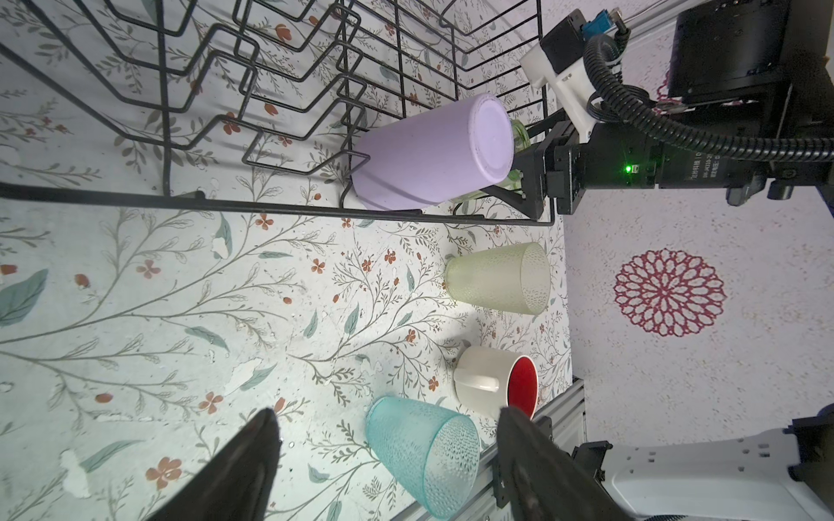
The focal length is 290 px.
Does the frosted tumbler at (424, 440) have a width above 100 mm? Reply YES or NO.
NO

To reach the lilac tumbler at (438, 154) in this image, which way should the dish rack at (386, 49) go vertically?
down

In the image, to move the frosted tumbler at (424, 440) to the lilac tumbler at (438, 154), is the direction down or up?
up

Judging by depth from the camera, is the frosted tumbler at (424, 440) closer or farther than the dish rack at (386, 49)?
closer

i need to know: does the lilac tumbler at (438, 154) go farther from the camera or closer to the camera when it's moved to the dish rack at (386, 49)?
farther

